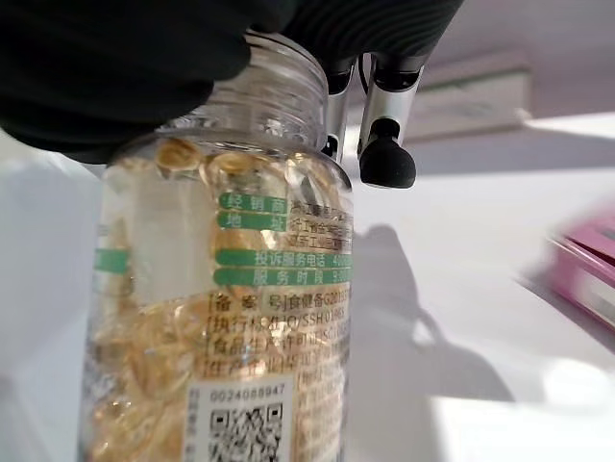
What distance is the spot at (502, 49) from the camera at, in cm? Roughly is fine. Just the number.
26
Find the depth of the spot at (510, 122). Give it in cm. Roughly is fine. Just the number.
22
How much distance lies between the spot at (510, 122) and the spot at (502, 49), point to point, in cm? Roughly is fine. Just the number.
9
